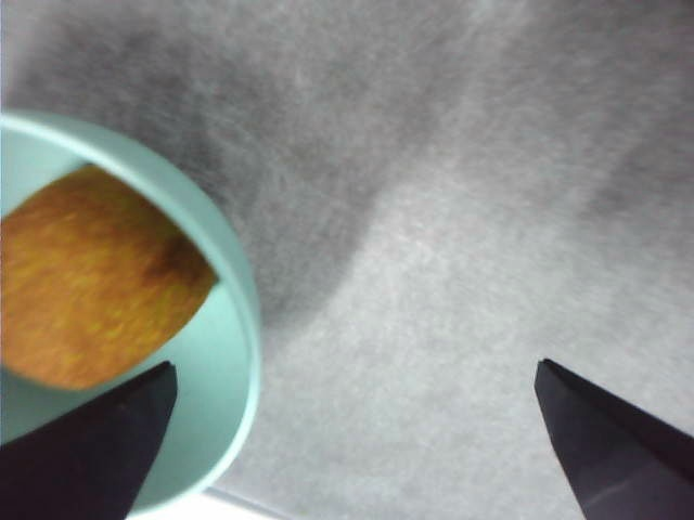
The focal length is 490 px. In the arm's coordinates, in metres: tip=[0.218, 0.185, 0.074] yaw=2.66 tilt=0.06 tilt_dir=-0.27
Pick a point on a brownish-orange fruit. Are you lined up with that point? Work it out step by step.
Brownish-orange fruit: pixel (93, 283)
Going straight down, the gripper lands at: (366, 286)
Gap right in the picture ~ -0.067 m
Gap up in the picture ~ 0.020 m
Picture right, in the arm's axes = (cos(yaw), sin(yaw)) = (cos(2.66), sin(2.66)) = (-0.886, 0.463)
Picture up, in the arm's axes = (-sin(yaw), cos(yaw)) = (-0.463, -0.886)
Move = gap right * picture right + gap up * picture up = -0.067 * (-0.886, 0.463) + 0.020 * (-0.463, -0.886) = (0.050, -0.049) m
Goal = tip + move = (0.218, 0.185) + (0.050, -0.049) = (0.268, 0.136) m
Distance to move = sqrt(0.050**2 + (-0.049)**2) = 0.070 m
Lined up (within 0.02 m)? 0.070 >= 0.02, so no
